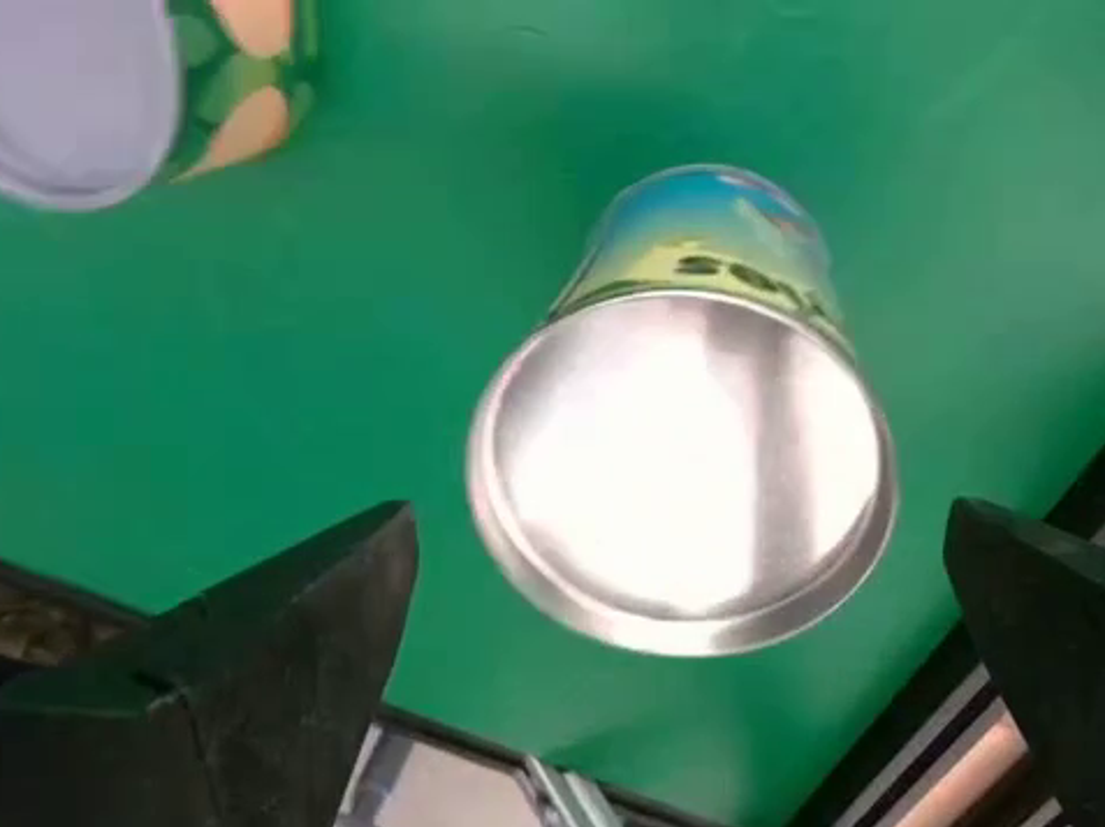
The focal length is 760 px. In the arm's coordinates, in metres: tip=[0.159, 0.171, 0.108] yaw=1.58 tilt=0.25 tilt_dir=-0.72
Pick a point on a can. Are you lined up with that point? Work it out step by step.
Can: pixel (682, 448)
Going straight down, the gripper lands at: (720, 398)
Error right in the picture ≈ -0.006 m
Error up in the picture ≈ -0.012 m
Picture right, in the arm's axes = (cos(yaw), sin(yaw)) = (cos(1.58), sin(1.58)) = (-0.009, 1.000)
Picture up, in the arm's axes = (-sin(yaw), cos(yaw)) = (-1.000, -0.009)
Move = error right × picture right + error up × picture up = -0.006 × (-0.009, 1.000) + (-0.012) × (-1.000, -0.009) = (0.012, -0.006) m
Goal = tip + move = (0.159, 0.171) + (0.012, -0.006) = (0.171, 0.165) m
Distance to move = √(0.012² + (-0.006)²) = 0.013 m
Lined up (within 0.02 m)? 0.013 < 0.02, so yes
